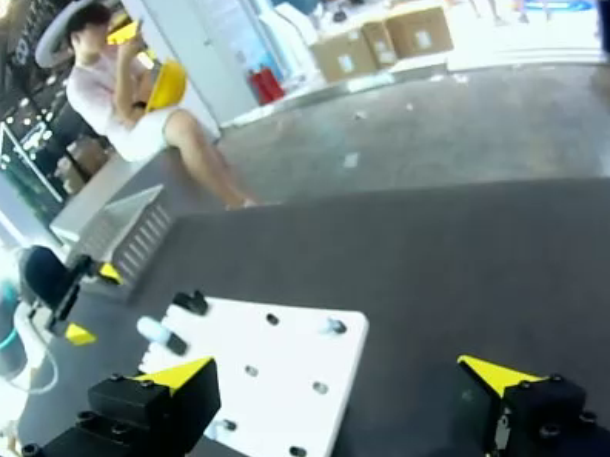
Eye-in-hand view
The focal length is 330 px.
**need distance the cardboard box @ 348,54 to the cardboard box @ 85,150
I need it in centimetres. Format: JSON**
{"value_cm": 359.5}

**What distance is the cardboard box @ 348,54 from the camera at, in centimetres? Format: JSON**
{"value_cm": 258.9}

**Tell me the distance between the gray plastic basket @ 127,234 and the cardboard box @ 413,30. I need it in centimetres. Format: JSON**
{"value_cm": 288.7}

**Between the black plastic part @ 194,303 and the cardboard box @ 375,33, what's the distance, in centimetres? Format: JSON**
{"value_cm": 286.4}

